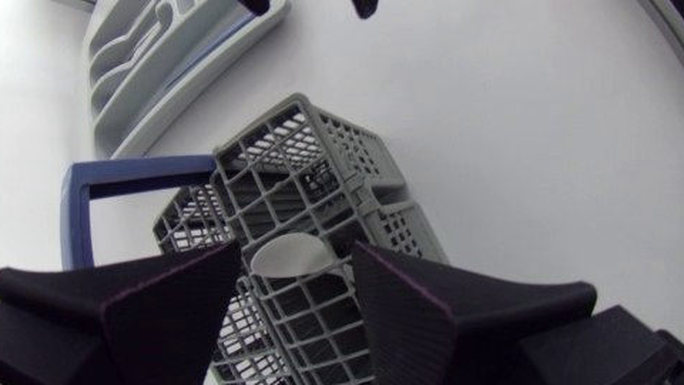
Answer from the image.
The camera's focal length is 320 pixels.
sensor-to-surface at 489,243 distance: 22.3 cm.
depth reading for the surface at 118,173: 11.3 cm.
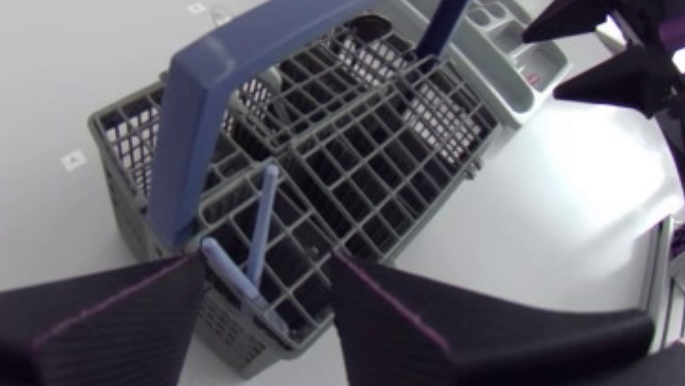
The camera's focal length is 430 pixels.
sensor-to-surface at 70,76 distance: 32.3 cm.
depth reading for the surface at 411,210: 21.9 cm.
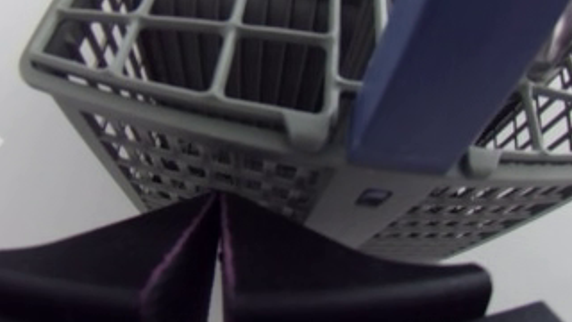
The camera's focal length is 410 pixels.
sensor-to-surface at 100,206 distance: 17.7 cm.
depth reading for the surface at 290,303: 4.3 cm.
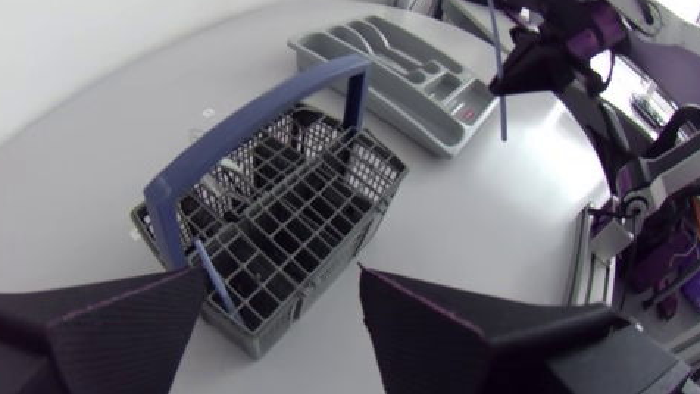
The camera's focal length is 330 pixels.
sensor-to-surface at 284,47 distance: 64.8 cm.
depth reading for the surface at 471,122: 59.8 cm.
